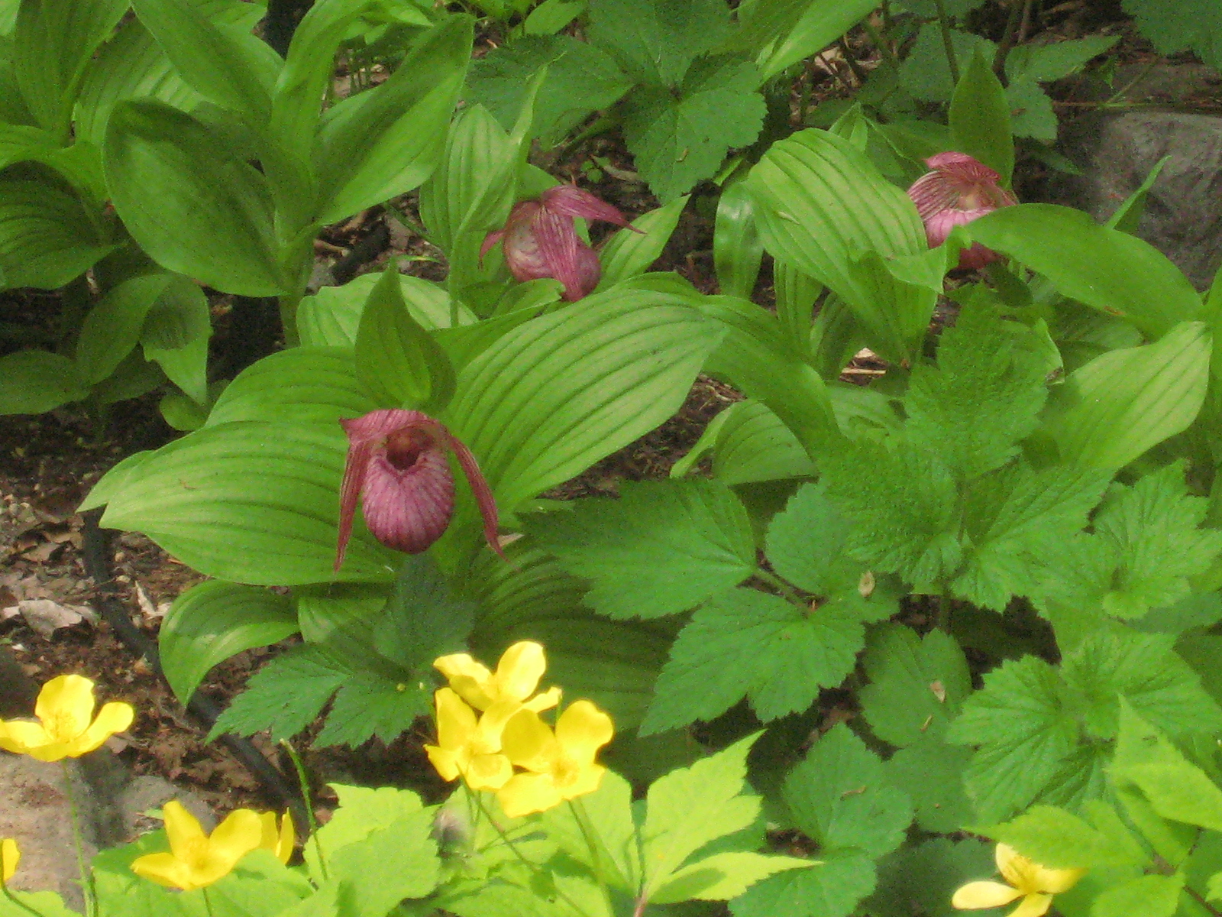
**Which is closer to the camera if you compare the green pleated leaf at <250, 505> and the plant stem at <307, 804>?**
plant stem

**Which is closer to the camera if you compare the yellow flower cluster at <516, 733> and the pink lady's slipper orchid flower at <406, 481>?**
yellow flower cluster

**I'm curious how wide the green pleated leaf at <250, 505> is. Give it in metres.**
0.072

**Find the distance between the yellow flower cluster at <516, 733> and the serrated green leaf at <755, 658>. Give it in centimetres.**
16.4

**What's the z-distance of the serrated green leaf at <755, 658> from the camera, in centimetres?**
63.8

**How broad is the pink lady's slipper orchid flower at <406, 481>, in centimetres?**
7.6

